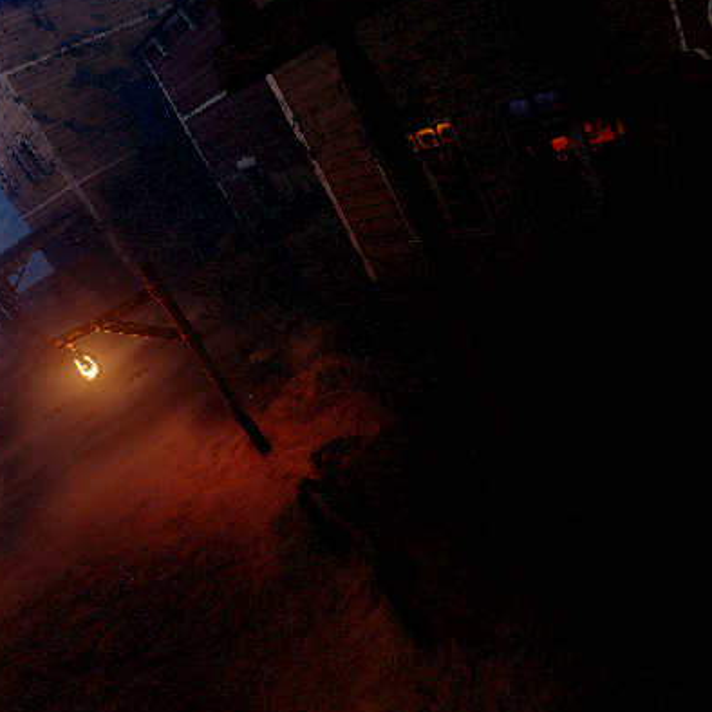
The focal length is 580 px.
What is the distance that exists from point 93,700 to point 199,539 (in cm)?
206

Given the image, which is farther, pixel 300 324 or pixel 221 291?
pixel 221 291

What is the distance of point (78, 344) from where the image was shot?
61.8ft

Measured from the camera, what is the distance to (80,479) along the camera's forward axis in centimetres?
1131

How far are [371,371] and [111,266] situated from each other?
15.1 m

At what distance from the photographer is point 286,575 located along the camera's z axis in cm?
672

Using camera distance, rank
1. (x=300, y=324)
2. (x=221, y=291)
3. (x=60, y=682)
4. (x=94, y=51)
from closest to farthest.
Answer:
(x=60, y=682), (x=300, y=324), (x=221, y=291), (x=94, y=51)

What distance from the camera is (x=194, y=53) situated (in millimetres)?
13243

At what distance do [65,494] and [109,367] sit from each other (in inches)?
251

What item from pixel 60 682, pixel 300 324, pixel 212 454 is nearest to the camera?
pixel 60 682

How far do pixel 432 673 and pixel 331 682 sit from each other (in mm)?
949

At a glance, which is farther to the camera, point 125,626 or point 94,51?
point 94,51

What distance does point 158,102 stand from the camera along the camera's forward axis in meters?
27.2

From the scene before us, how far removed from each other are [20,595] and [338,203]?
7616 mm

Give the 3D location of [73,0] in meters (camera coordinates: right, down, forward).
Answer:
(-9.90, -12.40, 18.31)

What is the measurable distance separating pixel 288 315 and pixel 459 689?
933 centimetres

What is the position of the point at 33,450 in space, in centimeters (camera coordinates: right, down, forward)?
(-784, 223, 1386)

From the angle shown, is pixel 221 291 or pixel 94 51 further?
pixel 94 51

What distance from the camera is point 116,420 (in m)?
13.0

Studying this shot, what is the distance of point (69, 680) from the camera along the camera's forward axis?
6.94 metres

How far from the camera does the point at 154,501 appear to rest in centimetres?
935

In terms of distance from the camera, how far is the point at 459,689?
489cm

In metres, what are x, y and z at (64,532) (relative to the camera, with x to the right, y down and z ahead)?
(-4.96, 2.92, 9.87)
